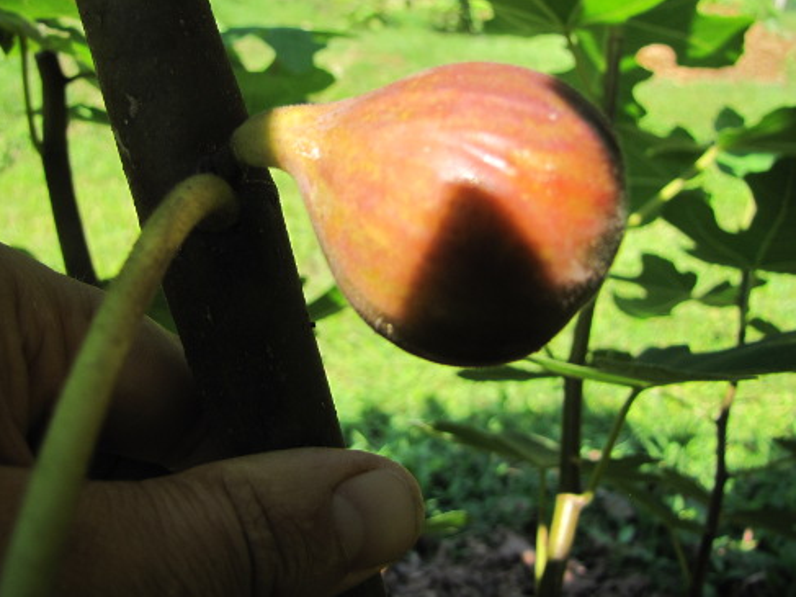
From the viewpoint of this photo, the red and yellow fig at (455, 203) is 9.6 inches away.
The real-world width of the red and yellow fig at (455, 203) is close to 1.8 inches.
